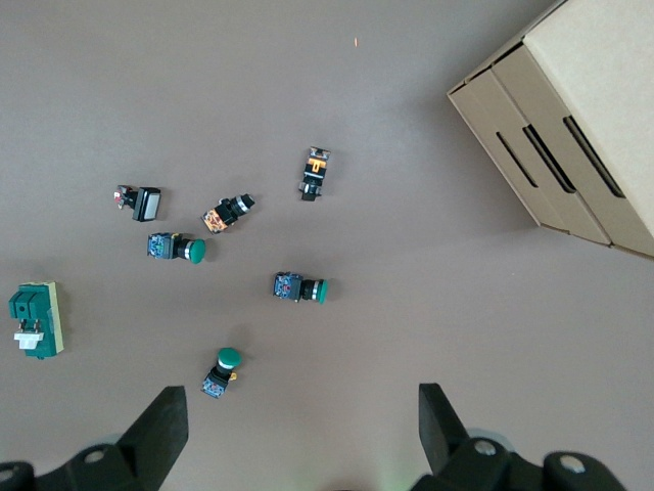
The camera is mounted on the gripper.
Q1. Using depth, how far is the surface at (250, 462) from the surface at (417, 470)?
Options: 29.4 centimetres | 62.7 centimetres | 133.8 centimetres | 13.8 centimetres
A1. 29.4 centimetres

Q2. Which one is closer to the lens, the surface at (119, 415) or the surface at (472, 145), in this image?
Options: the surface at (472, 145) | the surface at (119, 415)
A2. the surface at (472, 145)

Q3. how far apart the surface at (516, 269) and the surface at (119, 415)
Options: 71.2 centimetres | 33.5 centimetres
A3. 71.2 centimetres

